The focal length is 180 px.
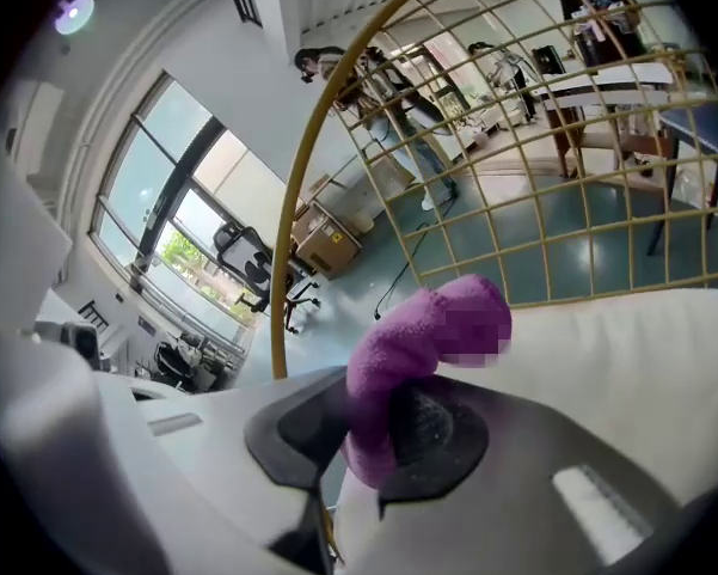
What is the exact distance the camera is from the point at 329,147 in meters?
1.900

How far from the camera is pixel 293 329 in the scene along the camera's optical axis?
1807mm

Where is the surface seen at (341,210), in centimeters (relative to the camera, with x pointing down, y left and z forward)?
(-93.1, 22.6, 210.0)

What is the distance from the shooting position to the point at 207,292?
2.817 m

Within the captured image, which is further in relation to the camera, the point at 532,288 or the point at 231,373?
the point at 231,373

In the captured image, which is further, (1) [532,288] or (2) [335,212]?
(2) [335,212]

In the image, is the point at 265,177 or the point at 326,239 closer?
the point at 326,239

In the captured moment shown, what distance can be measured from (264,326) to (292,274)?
1.639m

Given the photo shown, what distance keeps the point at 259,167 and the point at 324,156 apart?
3.246ft

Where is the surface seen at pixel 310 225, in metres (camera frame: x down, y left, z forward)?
(-0.706, 0.565, 1.977)

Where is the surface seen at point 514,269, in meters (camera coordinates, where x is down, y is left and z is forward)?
(-0.065, -0.595, 0.556)

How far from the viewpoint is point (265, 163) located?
192.8cm

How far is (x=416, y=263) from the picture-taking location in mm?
1029

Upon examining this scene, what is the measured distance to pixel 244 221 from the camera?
241.0 centimetres

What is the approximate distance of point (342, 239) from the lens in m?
1.763

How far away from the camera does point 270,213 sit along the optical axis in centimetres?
242.4

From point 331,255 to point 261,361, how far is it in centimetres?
159.9

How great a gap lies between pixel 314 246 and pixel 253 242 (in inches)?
24.28

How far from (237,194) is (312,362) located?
2584 mm

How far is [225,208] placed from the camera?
224.7 centimetres

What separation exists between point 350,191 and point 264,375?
7.544 ft

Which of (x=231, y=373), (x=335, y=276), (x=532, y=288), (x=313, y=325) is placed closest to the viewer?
(x=532, y=288)

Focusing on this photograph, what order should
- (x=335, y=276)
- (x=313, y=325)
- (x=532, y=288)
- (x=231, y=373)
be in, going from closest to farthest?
1. (x=532, y=288)
2. (x=313, y=325)
3. (x=335, y=276)
4. (x=231, y=373)
